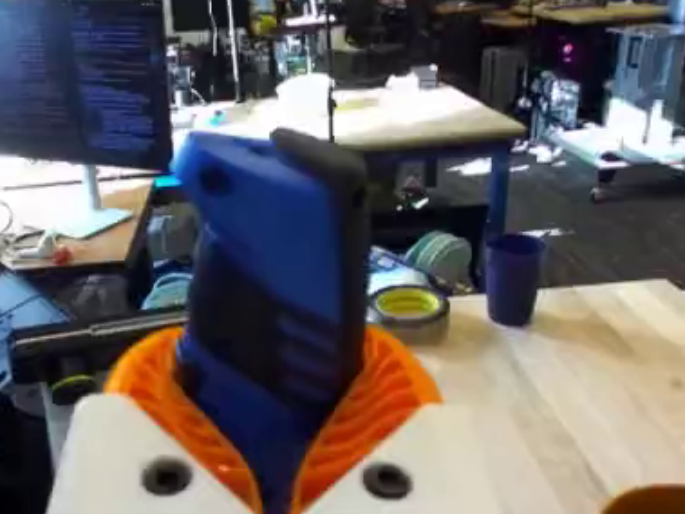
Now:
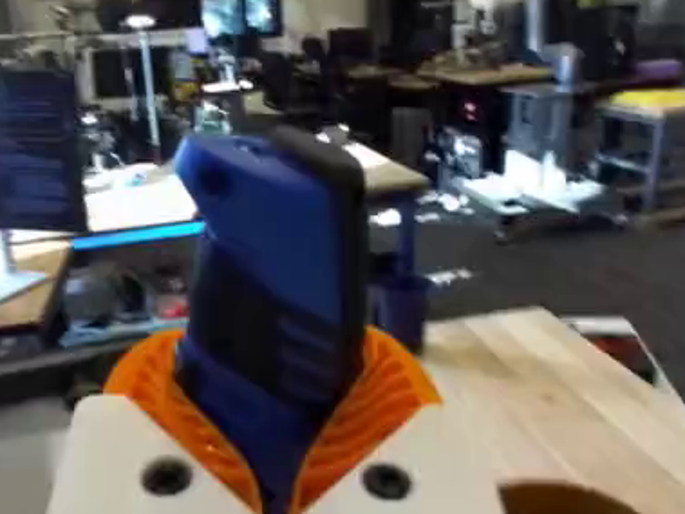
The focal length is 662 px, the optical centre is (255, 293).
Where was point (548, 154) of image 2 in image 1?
[656, 104]
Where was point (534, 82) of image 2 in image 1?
[644, 21]
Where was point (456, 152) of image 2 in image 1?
[552, 99]
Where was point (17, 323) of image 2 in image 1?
[103, 260]
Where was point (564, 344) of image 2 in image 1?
out of view
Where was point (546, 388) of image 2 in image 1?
[673, 370]
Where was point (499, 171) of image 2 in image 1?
[599, 121]
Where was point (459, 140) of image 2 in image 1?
[556, 85]
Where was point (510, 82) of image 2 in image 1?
[617, 21]
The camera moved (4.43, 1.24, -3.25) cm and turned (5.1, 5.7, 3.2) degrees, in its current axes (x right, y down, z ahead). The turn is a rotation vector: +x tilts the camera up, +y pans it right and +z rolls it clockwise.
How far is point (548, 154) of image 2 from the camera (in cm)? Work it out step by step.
Match in image 1: (656, 104)
Lens distortion: small
Without the rotation = (656, 104) rotated by (-5.1, -5.7, -3.2) degrees = (555, 156)
Shift in x = 555 - 548 = 7 px, too small to triangulate
Depth by eye ≈ 431.6 cm
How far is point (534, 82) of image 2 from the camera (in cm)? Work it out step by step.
Match in image 1: (644, 21)
Lens distortion: small
Without the rotation = (644, 21) rotated by (-5.1, -5.7, -3.2) degrees = (537, 81)
Shift in x = 537 - 534 = 3 px, too small to triangulate
Depth by eye ≈ 442.2 cm
